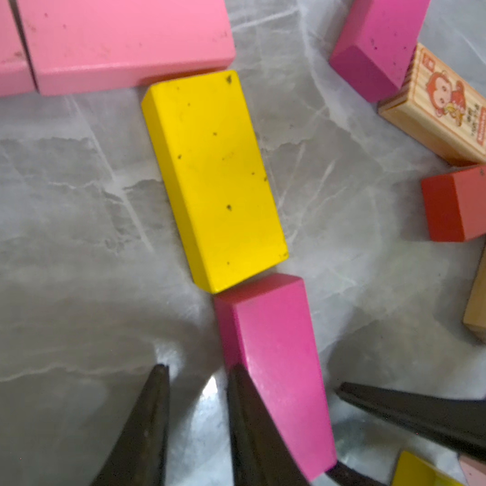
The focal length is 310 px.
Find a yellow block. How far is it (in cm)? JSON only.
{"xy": [215, 178], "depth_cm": 9.4}
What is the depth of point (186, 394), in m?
0.101
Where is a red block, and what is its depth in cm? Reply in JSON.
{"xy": [477, 199], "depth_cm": 14.3}
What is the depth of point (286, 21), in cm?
12.6
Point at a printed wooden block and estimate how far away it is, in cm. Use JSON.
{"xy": [440, 115], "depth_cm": 13.6}
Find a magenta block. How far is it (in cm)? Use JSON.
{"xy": [273, 367], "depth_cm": 9.6}
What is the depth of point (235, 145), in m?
0.097
